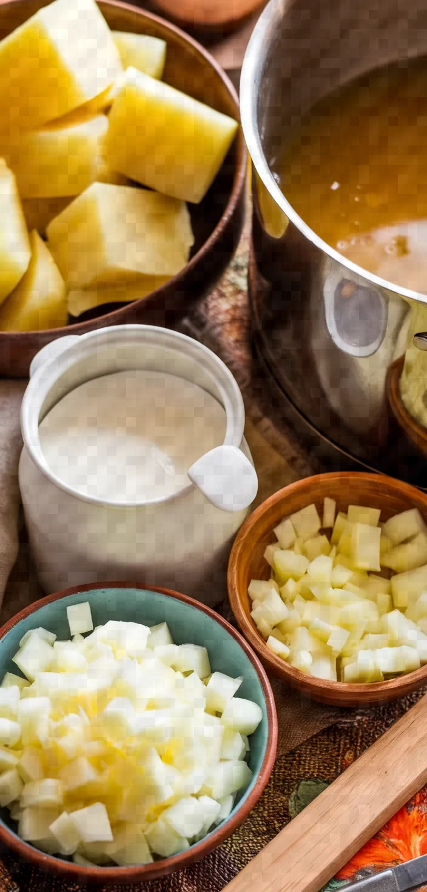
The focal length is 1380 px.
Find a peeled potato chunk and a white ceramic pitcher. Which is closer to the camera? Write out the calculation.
Peeled potato chunk: at (120, 236), depth ≈ 54.9 cm
White ceramic pitcher: at (140, 526), depth ≈ 48.8 cm
Comparison: 48.8 < 54.9
Closer to the camera: white ceramic pitcher
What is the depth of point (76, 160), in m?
0.560
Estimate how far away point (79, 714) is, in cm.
44.7
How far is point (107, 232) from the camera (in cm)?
54.4
